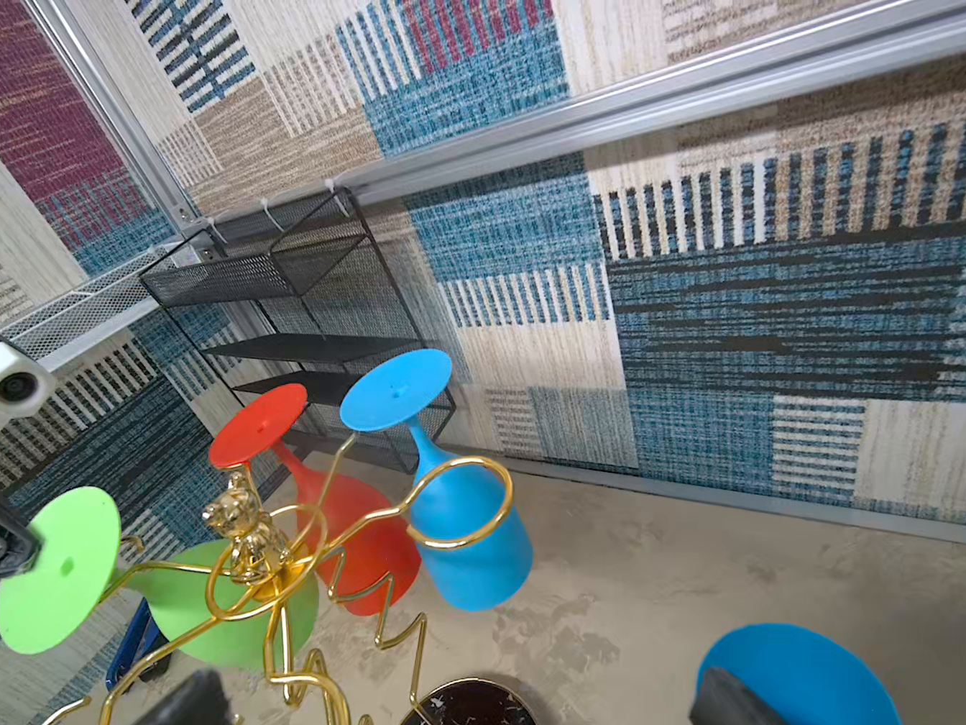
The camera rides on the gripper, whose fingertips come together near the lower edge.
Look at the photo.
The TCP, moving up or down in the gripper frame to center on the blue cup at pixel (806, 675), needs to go 14.3 centimeters down.
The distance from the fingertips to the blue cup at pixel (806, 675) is 26.3 centimeters.
